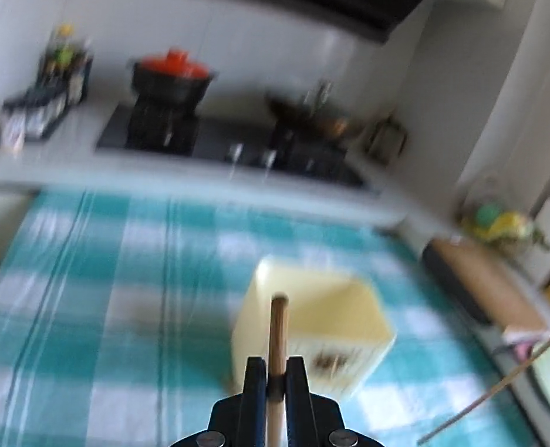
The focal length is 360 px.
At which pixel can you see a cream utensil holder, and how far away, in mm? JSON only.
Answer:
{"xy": [328, 316], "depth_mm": 475}

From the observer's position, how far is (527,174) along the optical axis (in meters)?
0.96

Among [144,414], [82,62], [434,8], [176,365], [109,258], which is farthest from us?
[434,8]

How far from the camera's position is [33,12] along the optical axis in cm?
64.9

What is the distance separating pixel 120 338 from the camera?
41.8 centimetres

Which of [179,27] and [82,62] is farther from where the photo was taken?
[179,27]

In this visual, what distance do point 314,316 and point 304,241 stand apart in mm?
313

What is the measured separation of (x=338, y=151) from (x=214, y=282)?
653 mm

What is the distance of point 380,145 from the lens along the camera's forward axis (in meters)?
1.35

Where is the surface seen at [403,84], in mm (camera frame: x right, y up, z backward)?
(512, 574, -1332)

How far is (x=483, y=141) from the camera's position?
97.6cm

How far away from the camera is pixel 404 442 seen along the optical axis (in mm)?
401

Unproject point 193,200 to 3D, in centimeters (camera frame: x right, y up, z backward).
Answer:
(-17.1, 5.1, -75.9)

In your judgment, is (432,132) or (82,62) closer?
(82,62)

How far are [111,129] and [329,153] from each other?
2.004 feet

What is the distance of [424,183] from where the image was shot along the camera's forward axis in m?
1.19

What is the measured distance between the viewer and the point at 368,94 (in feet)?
4.41

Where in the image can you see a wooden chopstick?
[278, 322]

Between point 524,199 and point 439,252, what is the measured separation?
18.32 inches
